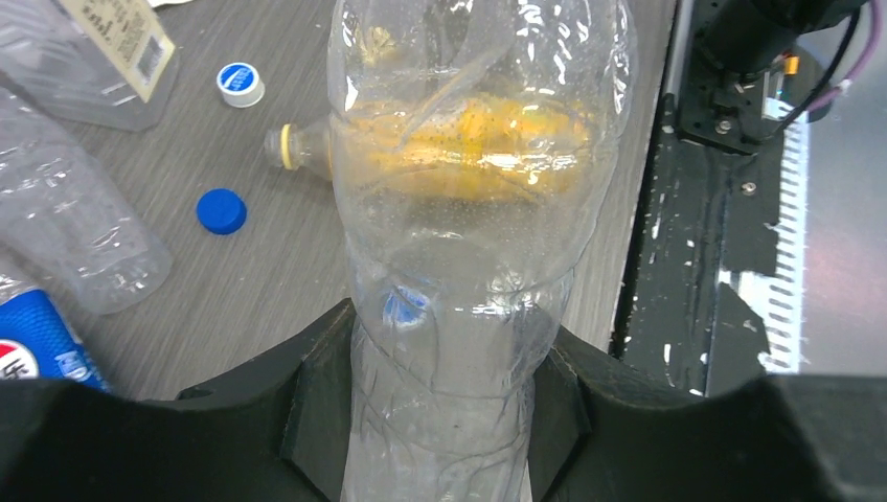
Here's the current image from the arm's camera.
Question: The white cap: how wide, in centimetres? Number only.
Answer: 2.9

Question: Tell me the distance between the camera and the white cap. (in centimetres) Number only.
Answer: 33.1

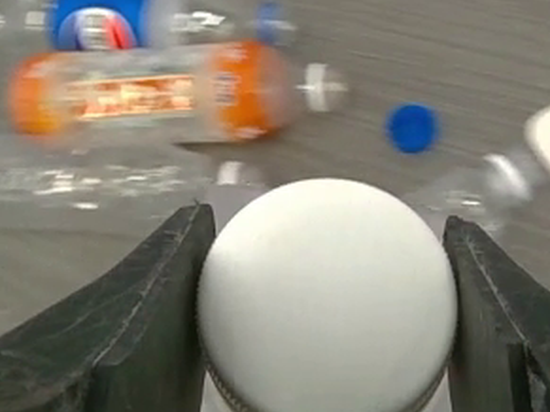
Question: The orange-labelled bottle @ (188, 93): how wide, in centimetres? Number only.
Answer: 6.0

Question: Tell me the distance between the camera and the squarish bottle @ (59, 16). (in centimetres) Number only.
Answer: 56.6

